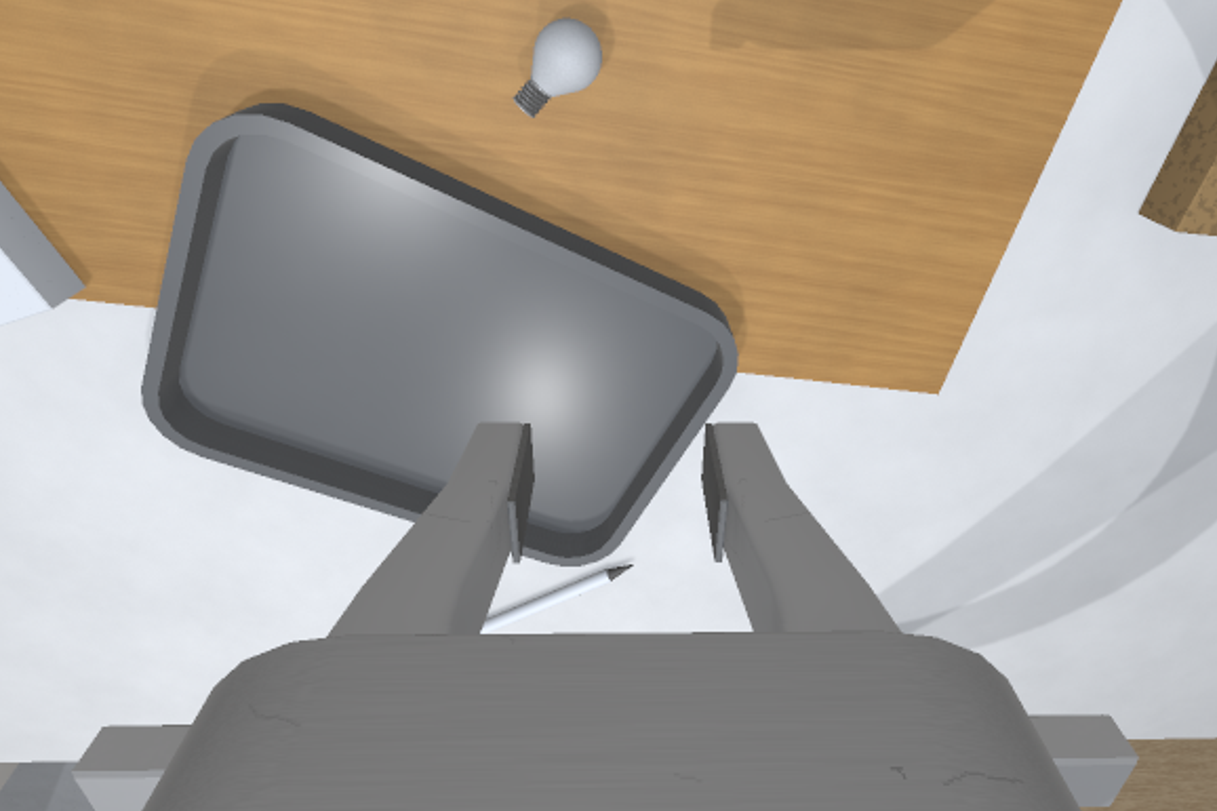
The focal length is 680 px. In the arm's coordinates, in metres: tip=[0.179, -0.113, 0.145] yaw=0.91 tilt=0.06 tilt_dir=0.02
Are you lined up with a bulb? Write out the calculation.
Bulb: at (561, 64)
Going straight down, the gripper lands at: (604, 165)
Gap right in the image ≈ -0.016 m
Gap up in the image ≈ 0.047 m
Image right, in the arm's axes = (cos(yaw), sin(yaw)) = (cos(0.91), sin(0.91)) = (0.614, 0.790)
Image up, in the arm's axes = (-sin(yaw), cos(yaw)) = (-0.790, 0.614)
Move = gap right × image right + gap up × image up = -0.016 × (0.614, 0.790) + 0.047 × (-0.790, 0.614) = (-0.047, 0.016) m
Target = tip + move = (0.179, -0.113) + (-0.047, 0.016) = (0.132, -0.097) m
Length of the move = √((-0.047)² + 0.016²) = 0.050 m
Lined up (within 0.02 m)? 0.050 ≥ 0.02, so no
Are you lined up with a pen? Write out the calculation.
Pen: at (552, 599)
Going straight down, the gripper lands at: (604, 165)
Gap right in the image ≈ -0.037 m
Gap up in the image ≈ -0.285 m
Image right, in the arm's axes = (cos(yaw), sin(yaw)) = (cos(0.91), sin(0.91)) = (0.614, 0.790)
Image up, in the arm's axes = (-sin(yaw), cos(yaw)) = (-0.790, 0.614)
Move = gap right × image right + gap up × image up = -0.037 × (0.614, 0.790) + (-0.285) × (-0.790, 0.614) = (0.202, -0.204) m
Target = tip + move = (0.179, -0.113) + (0.202, -0.204) = (0.381, -0.317) m
Length of the move = √(0.202² + (-0.204)²) = 0.287 m
Lined up (within 0.02 m)? 0.287 ≥ 0.02, so no
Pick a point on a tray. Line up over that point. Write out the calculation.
Tray: at (417, 335)
Going straight down, the gripper lands at: (604, 165)
Gap right in the image ≈ -0.096 m
Gap up in the image ≈ -0.087 m
Image right, in the arm's axes = (cos(yaw), sin(yaw)) = (cos(0.91), sin(0.91)) = (0.614, 0.790)
Image up, in the arm's axes = (-sin(yaw), cos(yaw)) = (-0.790, 0.614)
Move = gap right × image right + gap up × image up = -0.096 × (0.614, 0.790) + (-0.087) × (-0.790, 0.614) = (0.010, -0.129) m
Target = tip + move = (0.179, -0.113) + (0.010, -0.129) = (0.189, -0.242) m
Length of the move = √(0.010² + (-0.129)²) = 0.129 m
Lined up before moving (within 0.02 m)? 0.129 ≥ 0.02, so no
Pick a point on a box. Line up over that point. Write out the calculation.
Box: at (7, 258)
Going straight down, the gripper lands at: (604, 165)
Gap right in the image ≈ -0.257 m
Gap up in the image ≈ -0.033 m
Image right, in the arm's axes = (cos(yaw), sin(yaw)) = (cos(0.91), sin(0.91)) = (0.614, 0.790)
Image up, in the arm's axes = (-sin(yaw), cos(yaw)) = (-0.790, 0.614)
Move = gap right × image right + gap up × image up = -0.257 × (0.614, 0.790) + (-0.033) × (-0.790, 0.614) = (-0.132, -0.223) m
Target = tip + move = (0.179, -0.113) + (-0.132, -0.223) = (0.047, -0.336) m
Length of the move = √((-0.132)² + (-0.223)²) = 0.259 m
Lined up before moving (within 0.02 m)? 0.259 ≥ 0.02, so no
